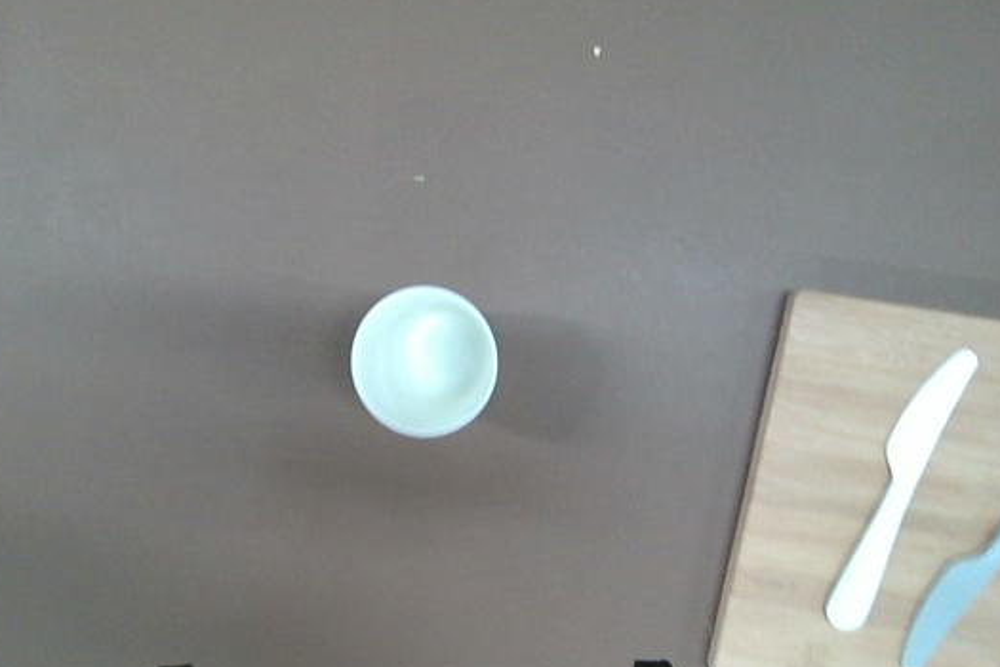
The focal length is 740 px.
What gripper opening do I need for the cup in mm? approximately 75 mm
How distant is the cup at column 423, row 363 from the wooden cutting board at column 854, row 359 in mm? approximately 246 mm
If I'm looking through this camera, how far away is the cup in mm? approximately 423 mm
